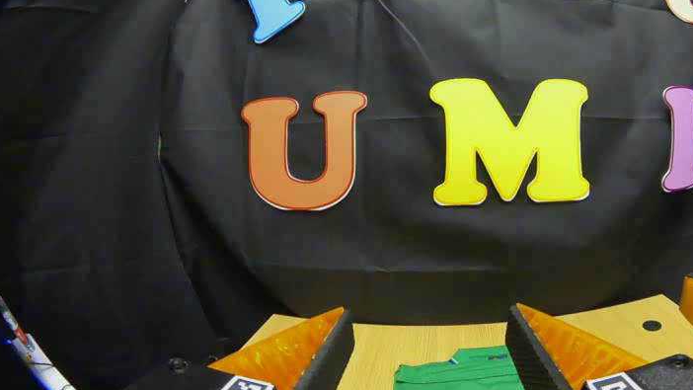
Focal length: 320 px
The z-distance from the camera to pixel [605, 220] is 0.42 m.
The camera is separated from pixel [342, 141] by 0.53 m.
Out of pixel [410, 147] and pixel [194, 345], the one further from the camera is pixel [194, 345].
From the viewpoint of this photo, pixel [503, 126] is 0.46 m away.
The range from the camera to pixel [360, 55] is 0.50 m.
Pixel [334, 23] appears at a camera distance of 0.50 m.
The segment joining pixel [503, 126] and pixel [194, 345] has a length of 0.87 m.
